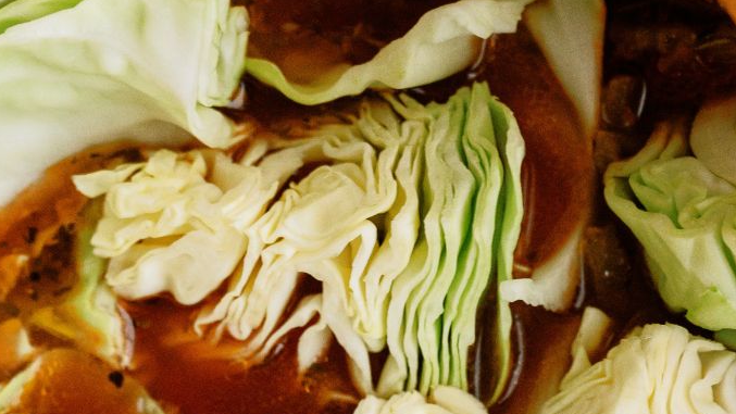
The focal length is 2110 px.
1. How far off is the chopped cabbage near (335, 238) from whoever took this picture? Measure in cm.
38.8 centimetres
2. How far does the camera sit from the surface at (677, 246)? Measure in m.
0.377 metres
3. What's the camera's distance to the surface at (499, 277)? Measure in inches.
15.3 inches
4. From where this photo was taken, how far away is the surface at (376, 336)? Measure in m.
0.391 metres
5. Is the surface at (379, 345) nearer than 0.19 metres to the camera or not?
No
